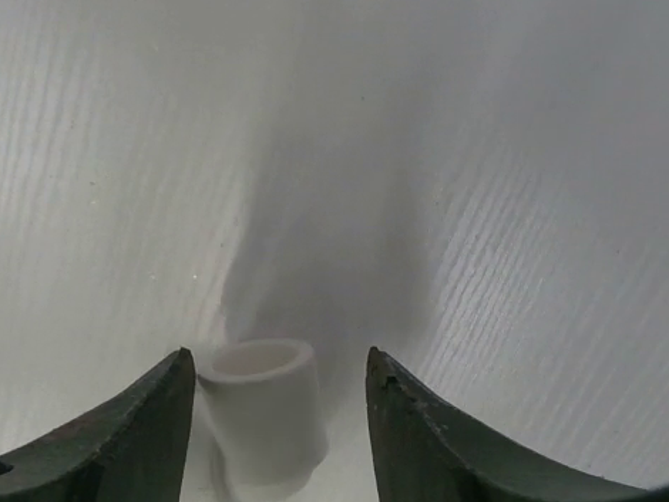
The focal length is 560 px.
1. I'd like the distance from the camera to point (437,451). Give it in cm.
8.2 cm
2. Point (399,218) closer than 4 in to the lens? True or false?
False
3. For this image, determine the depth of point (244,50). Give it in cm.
14.7 cm
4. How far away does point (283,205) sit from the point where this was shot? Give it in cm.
15.8 cm
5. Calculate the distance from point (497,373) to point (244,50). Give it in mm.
117 mm
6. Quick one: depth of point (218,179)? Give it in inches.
6.2 in
